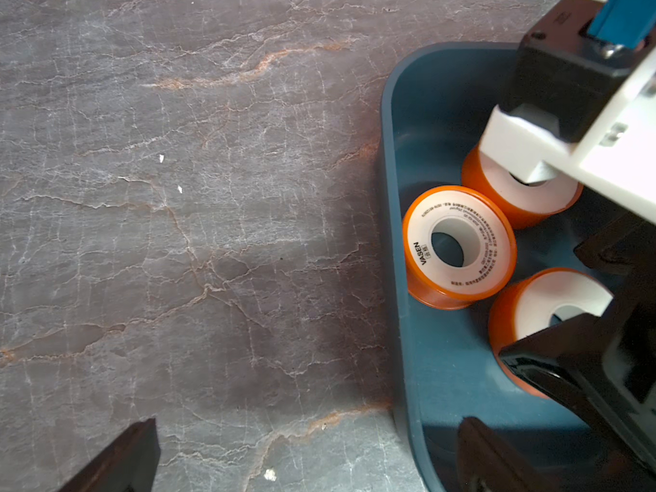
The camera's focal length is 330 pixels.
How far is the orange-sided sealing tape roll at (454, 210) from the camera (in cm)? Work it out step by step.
Real size ~ 7.2 cm
Opposite edges: (454, 185), (465, 306)
Apparent size = sqrt((465 - 454)**2 + (306 - 185)**2) = 121 px
Depth = focal length * real size / apparent size = 330 * 7.2 / 121 = 19.6 cm
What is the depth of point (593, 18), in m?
0.115
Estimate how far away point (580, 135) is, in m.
0.111
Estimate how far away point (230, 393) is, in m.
0.195
